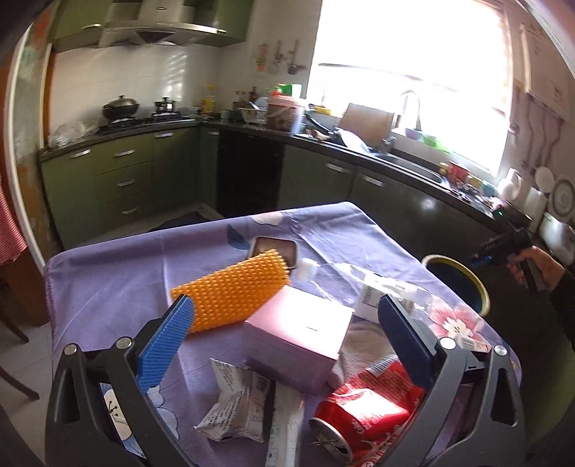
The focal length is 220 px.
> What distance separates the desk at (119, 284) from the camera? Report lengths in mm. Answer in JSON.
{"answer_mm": 237}
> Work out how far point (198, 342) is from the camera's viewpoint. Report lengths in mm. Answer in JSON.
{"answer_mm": 204}
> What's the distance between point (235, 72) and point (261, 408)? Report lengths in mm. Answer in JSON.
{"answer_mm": 2348}
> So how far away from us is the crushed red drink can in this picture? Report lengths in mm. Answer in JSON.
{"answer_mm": 120}
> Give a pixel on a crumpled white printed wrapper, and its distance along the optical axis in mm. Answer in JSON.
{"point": [234, 402], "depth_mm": 128}
